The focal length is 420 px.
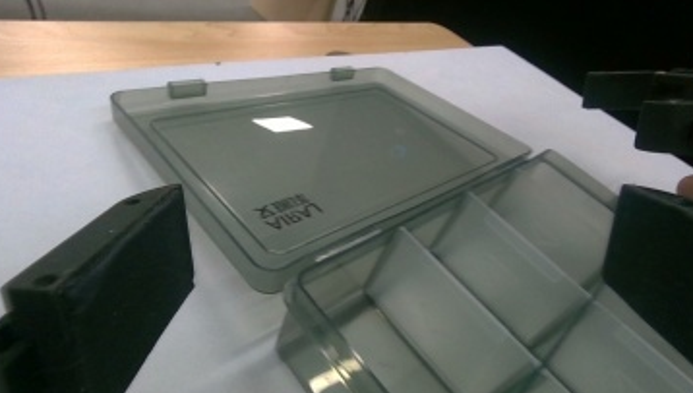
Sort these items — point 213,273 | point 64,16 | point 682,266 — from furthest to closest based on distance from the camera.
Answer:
point 64,16
point 213,273
point 682,266

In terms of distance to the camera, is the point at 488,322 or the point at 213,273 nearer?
the point at 488,322

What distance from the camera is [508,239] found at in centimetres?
17.7

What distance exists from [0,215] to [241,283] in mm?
90

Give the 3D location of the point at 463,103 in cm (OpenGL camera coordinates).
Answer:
(10.2, 8.1, -36.2)

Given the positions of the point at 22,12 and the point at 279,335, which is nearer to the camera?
the point at 279,335

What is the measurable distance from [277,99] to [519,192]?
0.158 metres

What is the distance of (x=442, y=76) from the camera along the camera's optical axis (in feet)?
1.290

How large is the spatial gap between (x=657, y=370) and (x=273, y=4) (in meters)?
2.099

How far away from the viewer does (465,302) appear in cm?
14.1

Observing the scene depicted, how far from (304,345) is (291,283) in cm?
2.3

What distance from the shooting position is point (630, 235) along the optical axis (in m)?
0.089

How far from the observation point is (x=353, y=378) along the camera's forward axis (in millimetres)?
112

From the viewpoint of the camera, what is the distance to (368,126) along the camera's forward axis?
28.2cm

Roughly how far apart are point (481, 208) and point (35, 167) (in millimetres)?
189

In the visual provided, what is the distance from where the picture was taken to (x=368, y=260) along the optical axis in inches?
6.49

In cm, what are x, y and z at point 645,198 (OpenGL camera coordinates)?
(6.1, 0.0, -8.5)

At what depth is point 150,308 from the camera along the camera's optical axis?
74mm

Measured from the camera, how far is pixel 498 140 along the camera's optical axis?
274 mm

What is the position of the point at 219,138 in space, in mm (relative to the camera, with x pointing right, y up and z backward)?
(-68, 31, -225)

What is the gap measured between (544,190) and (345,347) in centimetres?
14.9

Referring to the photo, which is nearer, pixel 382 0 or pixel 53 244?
pixel 53 244

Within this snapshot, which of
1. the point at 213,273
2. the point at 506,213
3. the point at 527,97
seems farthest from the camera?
the point at 527,97
